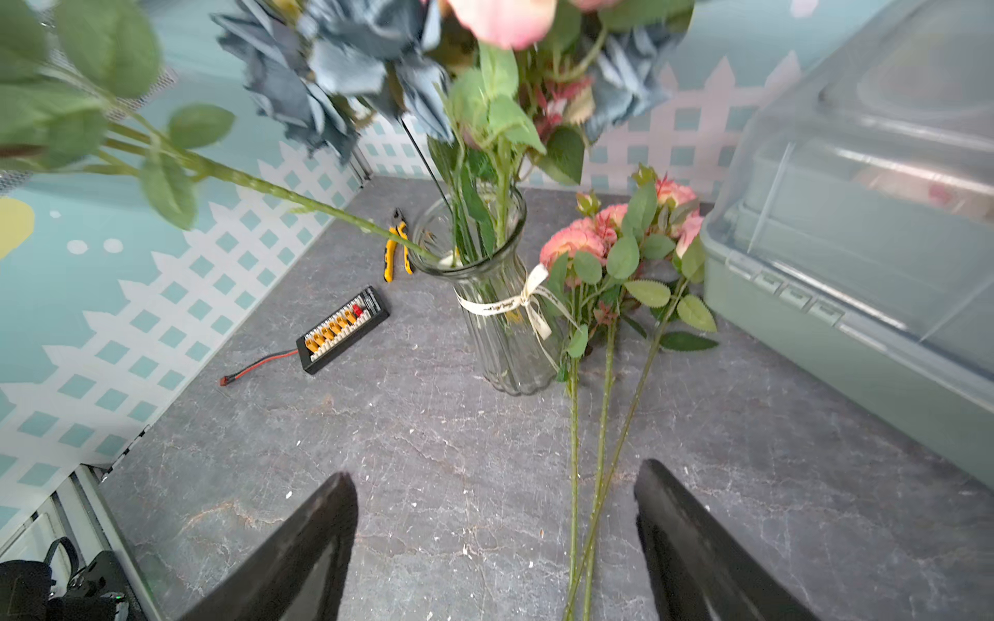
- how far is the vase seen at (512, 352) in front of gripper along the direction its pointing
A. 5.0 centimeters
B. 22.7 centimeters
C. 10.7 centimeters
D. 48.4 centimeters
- B
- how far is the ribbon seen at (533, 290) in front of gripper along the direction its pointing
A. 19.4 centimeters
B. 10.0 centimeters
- A
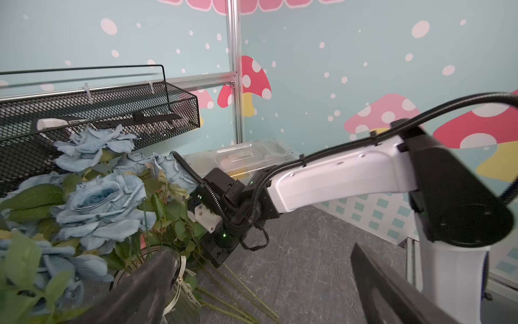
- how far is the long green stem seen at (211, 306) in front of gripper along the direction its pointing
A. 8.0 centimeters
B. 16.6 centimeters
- B
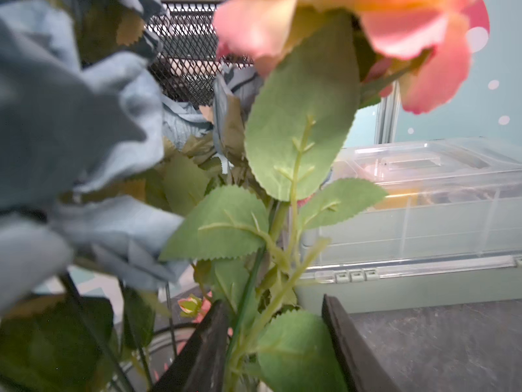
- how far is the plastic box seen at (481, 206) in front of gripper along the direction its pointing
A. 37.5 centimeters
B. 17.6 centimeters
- B
